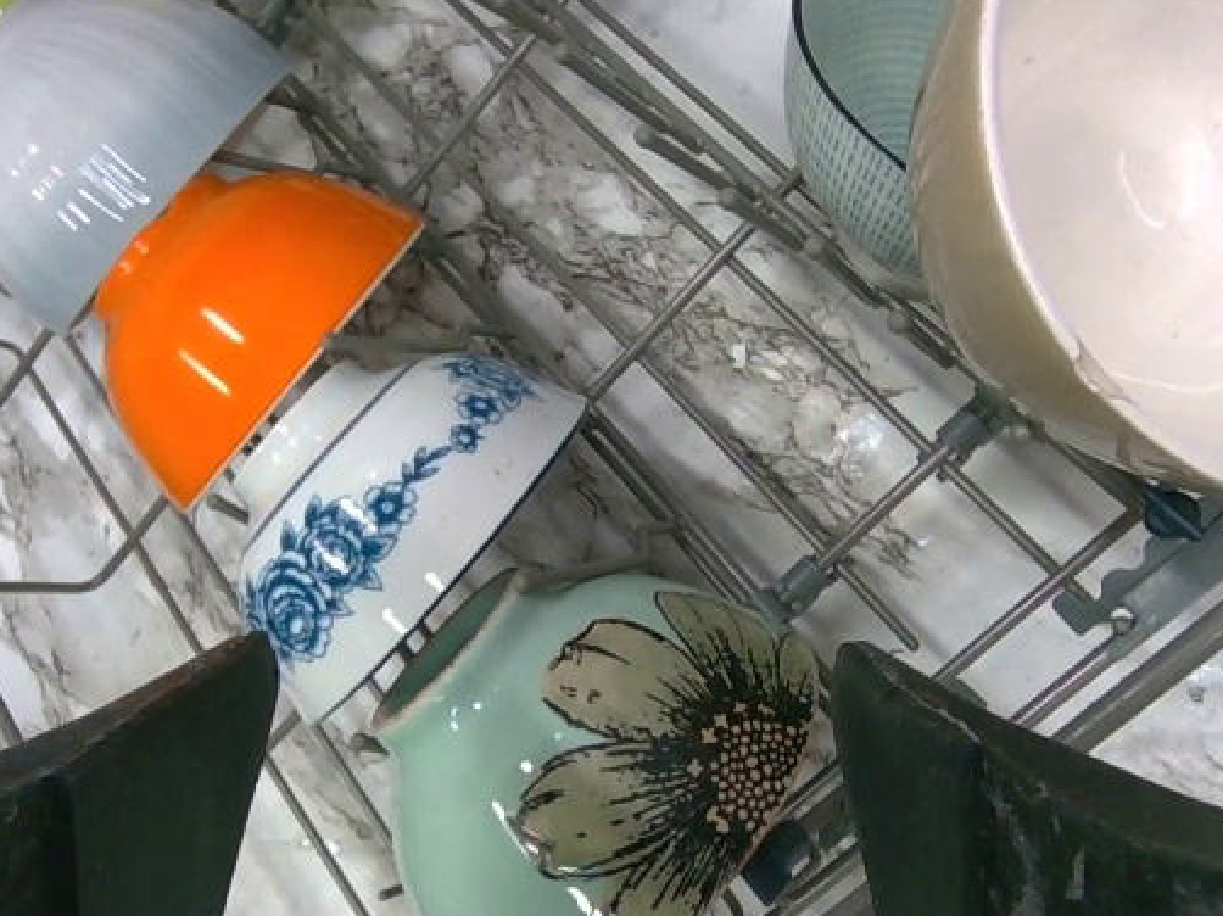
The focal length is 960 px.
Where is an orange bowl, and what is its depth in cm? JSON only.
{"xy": [222, 300], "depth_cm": 25.2}
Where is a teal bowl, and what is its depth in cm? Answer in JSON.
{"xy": [873, 8], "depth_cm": 24.1}
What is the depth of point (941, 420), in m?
0.292
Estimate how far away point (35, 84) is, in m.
0.267
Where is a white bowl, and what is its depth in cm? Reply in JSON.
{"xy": [391, 473], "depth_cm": 22.1}
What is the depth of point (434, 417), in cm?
22.8
